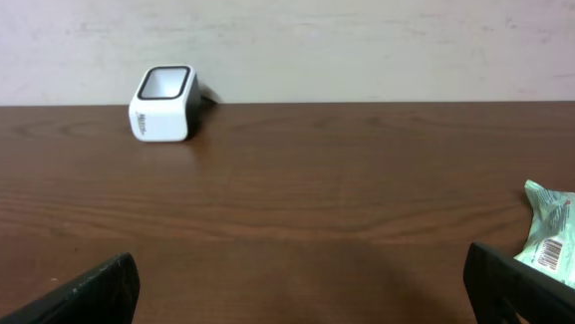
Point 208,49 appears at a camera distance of 0.56 m.
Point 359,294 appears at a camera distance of 0.27 m.
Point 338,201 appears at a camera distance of 0.37 m.
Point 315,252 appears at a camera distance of 0.31 m.
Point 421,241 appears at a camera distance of 0.32 m.
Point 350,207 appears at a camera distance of 0.36 m.
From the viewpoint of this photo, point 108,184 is 0.42 m away.
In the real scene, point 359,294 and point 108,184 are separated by 0.34 m, point to point.
